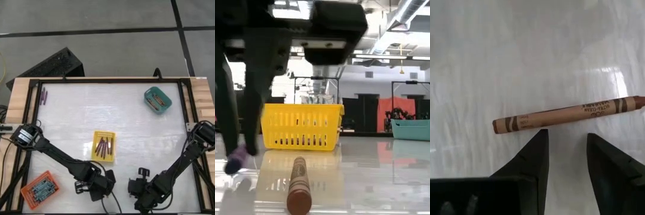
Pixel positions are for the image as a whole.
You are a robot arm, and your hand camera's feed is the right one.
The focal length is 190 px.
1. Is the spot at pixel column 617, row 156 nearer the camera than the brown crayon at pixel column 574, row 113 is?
yes
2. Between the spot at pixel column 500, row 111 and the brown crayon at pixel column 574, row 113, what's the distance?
approximately 4.2 centimeters
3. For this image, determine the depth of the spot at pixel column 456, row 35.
approximately 11.9 centimeters
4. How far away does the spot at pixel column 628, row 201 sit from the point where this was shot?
approximately 6.5 centimeters
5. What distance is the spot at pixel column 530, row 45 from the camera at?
approximately 11.3 centimeters
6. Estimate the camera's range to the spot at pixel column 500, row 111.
approximately 11.3 centimeters
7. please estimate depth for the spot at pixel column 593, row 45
approximately 10.9 centimeters
